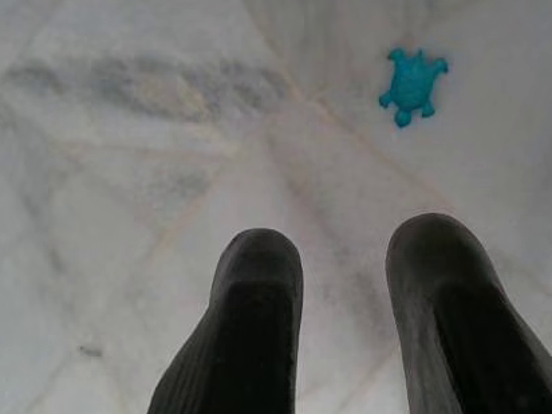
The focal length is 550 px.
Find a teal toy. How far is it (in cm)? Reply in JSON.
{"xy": [414, 79], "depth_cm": 65.0}
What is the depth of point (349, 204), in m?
0.68
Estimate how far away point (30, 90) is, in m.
0.74
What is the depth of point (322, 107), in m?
0.68
